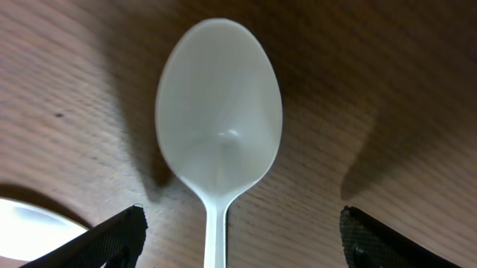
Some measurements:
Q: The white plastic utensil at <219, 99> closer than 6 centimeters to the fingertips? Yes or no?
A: Yes.
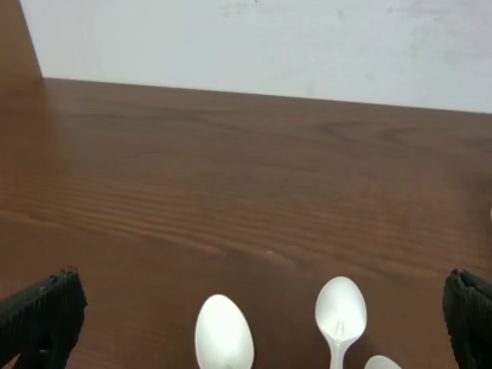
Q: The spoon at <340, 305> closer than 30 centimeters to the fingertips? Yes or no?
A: Yes.
